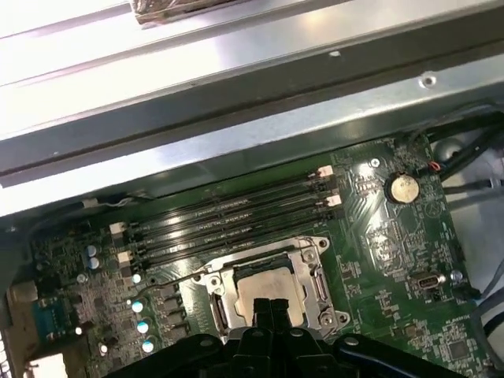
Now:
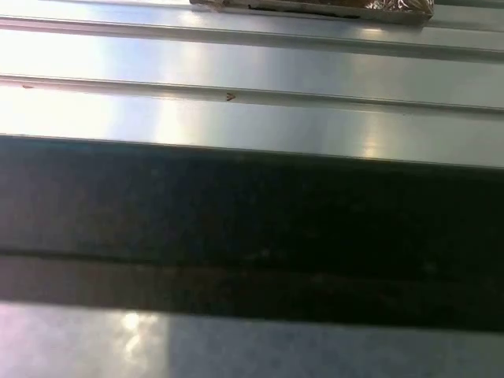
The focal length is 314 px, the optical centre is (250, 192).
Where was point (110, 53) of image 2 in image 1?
[91, 83]
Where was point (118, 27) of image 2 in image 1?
[90, 62]
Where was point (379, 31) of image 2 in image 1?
out of view
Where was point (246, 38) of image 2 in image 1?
[191, 36]
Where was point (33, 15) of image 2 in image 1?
[22, 74]
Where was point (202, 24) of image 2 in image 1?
[153, 37]
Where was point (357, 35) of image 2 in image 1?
[275, 5]
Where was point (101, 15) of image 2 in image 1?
[74, 56]
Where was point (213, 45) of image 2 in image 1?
[168, 50]
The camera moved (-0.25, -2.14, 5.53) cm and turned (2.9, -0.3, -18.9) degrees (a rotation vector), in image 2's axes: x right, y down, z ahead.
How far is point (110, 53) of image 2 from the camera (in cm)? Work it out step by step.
In image 1: (91, 83)
Lens distortion: small
With the camera's turn undone = (91, 83) rotated by (-2.9, 0.3, 18.9) degrees = (136, 56)
Disparity in x = 136 - 110 = 26 px
Pixels from centre = 136 - 250 = -114 px
Depth = (focal length * move right - pixels from centre * move ahead) / disparity = (314 * (-0.25) - (-114) * 5.53) / 26 = (-78.5 - (-630.42)) / 26 = 551.92 / 26 = 21.2 cm
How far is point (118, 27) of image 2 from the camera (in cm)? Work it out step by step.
In image 1: (90, 62)
Lens distortion: small
With the camera's turn undone = (90, 62) rotated by (-2.9, 0.3, 18.9) degrees = (143, 37)
Disparity in x = 143 - 118 = 25 px
Pixels from centre = 143 - 250 = -107 px
Depth = (focal length * move right - pixels from centre * move ahead) / disparity = (314 * (-0.25) - (-107) * 5.53) / 25 = (-78.5 - (-591.71)) / 25 = 513.21 / 25 = 20.5 cm
